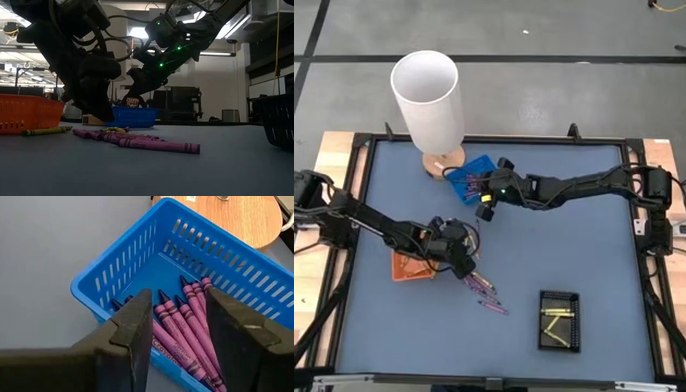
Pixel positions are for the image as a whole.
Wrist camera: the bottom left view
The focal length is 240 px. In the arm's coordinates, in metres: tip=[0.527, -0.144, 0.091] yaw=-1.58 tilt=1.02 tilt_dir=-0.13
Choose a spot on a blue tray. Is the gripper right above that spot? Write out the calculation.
Blue tray: pixel (119, 273)
Going straight down, the gripper lands at: (145, 357)
Offset right in the picture ≈ -0.026 m
Offset up in the picture ≈ 0.051 m
Picture right, in the arm's axes = (cos(yaw), sin(yaw)) = (cos(-1.58), sin(-1.58)) = (-0.009, -1.000)
Picture up, in the arm's axes = (-sin(yaw), cos(yaw)) = (1.000, -0.009)
Move = offset right · picture right + offset up · picture up = -0.026 · (-0.009, -1.000) + 0.051 · (1.000, -0.009) = (0.051, 0.026) m
Target = tip + move = (0.527, -0.144) + (0.051, 0.026) = (0.578, -0.118) m
Length of the move = √(0.051² + 0.026²) = 0.057 m
Lined up (within 0.02 m)? 0.057 ≥ 0.02, so no
